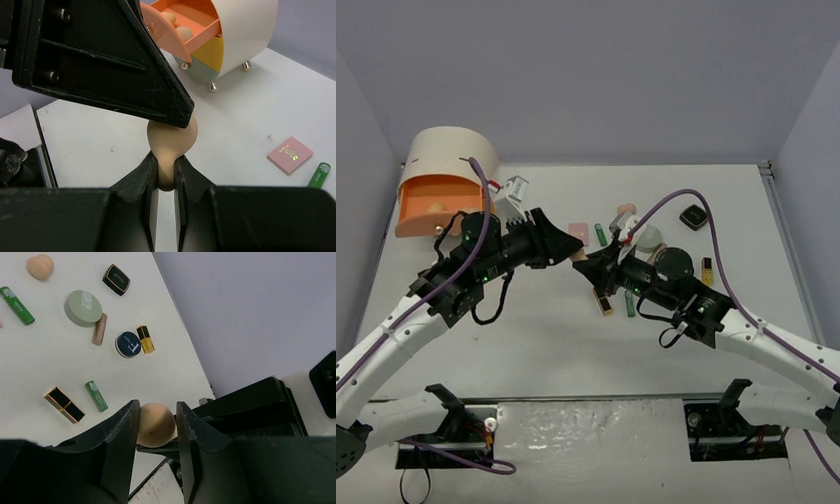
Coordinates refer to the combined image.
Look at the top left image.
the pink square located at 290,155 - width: 0.051m
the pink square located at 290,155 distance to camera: 0.405m
